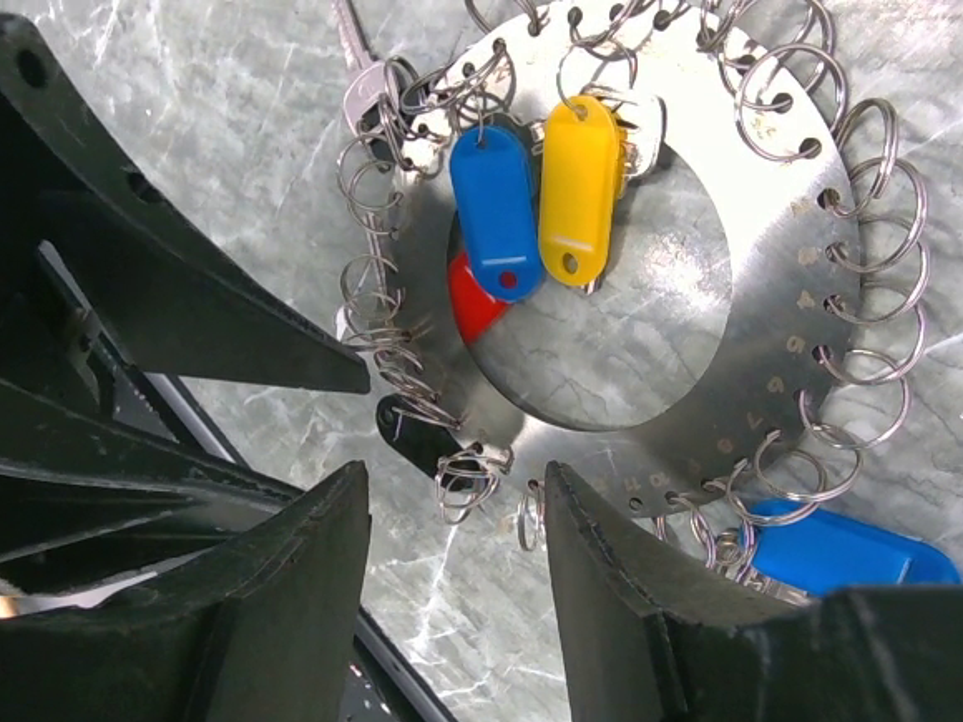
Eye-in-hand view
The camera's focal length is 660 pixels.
Out of the silver key located at (362, 67) and the yellow-headed key located at (585, 136), the TCP is closer to the yellow-headed key.
The sideways correction needed to align the end effector with the blue key located at (492, 178) is 0.9 cm right.
The distance from the fingertips to the red tag is 7.2 cm.
